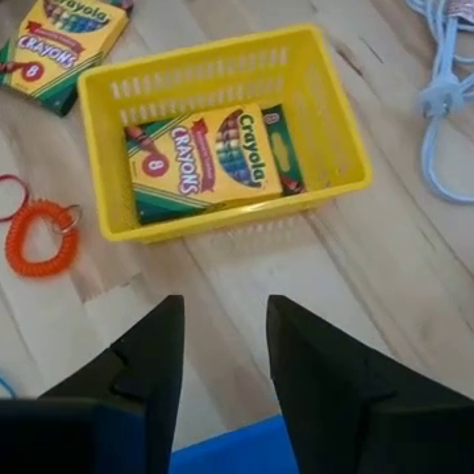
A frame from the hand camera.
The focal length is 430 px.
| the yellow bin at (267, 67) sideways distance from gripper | right 1.7 inches |
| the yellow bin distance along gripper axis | 8.3 inches |
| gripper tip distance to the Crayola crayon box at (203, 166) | 7.5 inches |
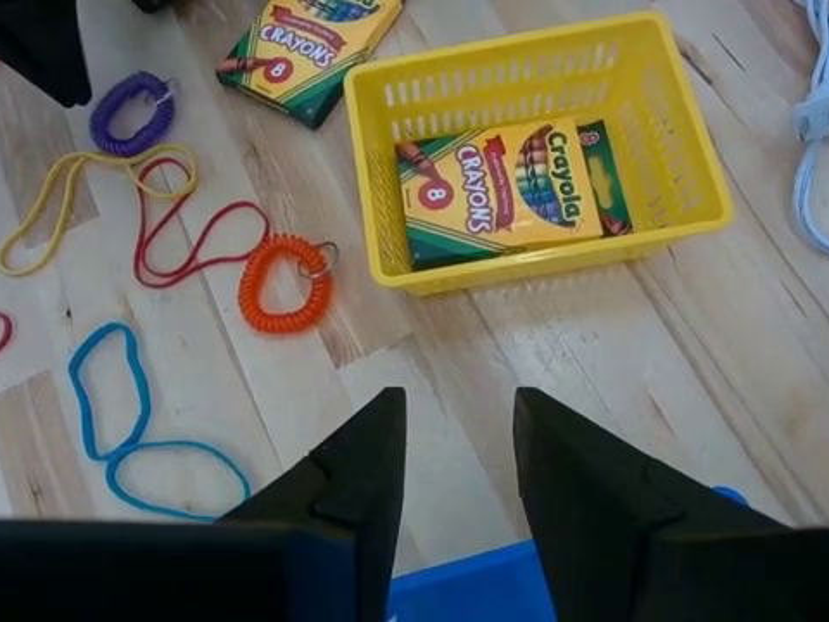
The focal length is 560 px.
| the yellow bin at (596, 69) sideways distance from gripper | right 3.3 inches |
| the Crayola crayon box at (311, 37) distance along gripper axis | 10.7 inches |
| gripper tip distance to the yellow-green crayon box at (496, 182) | 8.1 inches |
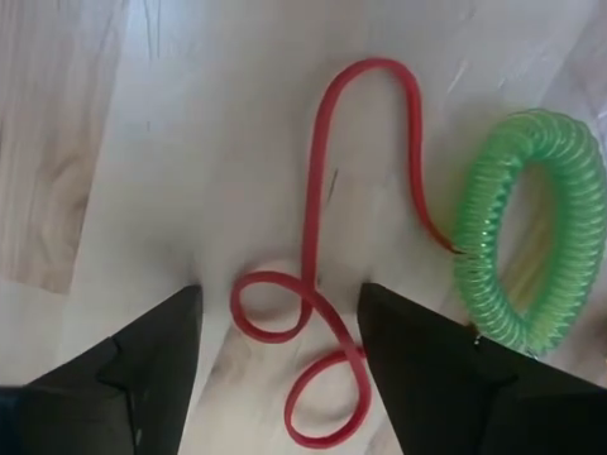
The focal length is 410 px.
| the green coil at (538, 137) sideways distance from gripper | right 2.1 inches |
